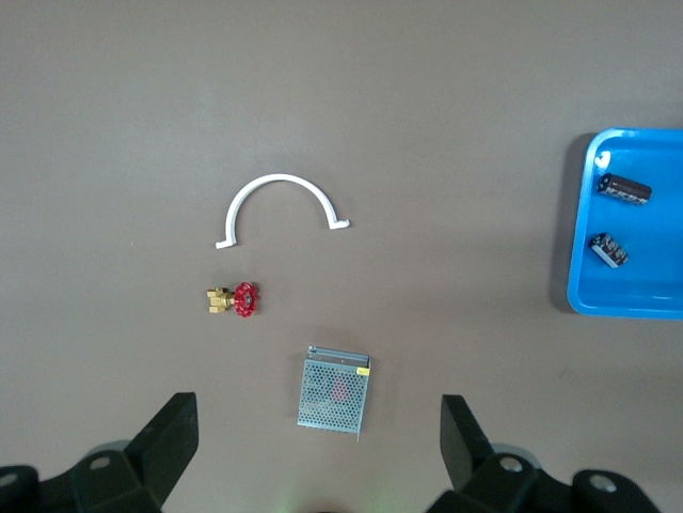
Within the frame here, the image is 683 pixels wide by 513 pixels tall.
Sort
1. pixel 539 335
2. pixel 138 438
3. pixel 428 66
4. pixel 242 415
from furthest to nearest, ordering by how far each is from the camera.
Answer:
pixel 242 415 → pixel 539 335 → pixel 428 66 → pixel 138 438

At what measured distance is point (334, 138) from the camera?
60.3 cm

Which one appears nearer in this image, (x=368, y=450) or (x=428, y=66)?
(x=428, y=66)

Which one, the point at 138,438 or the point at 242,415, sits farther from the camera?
the point at 242,415

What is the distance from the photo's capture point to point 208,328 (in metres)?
0.661

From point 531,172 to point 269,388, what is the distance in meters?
0.524

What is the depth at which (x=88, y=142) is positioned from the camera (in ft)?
2.030

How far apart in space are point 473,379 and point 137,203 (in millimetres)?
592

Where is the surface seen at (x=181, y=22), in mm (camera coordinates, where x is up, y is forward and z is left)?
(340, 585, 233)

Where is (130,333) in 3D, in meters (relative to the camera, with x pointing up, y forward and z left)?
(-0.118, 0.669, 0.348)

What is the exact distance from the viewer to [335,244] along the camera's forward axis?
62.9cm

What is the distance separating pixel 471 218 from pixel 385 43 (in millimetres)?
278

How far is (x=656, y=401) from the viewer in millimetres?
649

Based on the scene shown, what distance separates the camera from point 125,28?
58.9 centimetres

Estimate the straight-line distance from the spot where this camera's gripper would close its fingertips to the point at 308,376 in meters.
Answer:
0.487

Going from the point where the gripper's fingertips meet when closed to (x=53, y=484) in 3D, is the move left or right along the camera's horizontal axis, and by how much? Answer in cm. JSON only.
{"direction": "left", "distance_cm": 6.3}

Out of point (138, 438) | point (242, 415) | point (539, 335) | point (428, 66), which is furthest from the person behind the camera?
point (242, 415)

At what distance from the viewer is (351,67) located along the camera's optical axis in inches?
23.04

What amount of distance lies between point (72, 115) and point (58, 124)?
0.026 meters

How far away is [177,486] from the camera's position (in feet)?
2.342

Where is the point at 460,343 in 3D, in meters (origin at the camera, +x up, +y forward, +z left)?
(-0.129, 0.647, -0.181)

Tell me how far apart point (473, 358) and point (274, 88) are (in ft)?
1.664

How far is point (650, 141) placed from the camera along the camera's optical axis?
0.560m

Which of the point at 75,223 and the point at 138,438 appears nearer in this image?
the point at 138,438

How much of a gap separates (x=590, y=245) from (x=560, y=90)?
0.736 ft

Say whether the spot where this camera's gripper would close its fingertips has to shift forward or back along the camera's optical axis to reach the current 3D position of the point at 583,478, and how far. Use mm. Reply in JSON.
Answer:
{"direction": "back", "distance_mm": 66}

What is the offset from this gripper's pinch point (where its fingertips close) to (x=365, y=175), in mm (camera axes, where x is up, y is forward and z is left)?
(188, 445, -41)
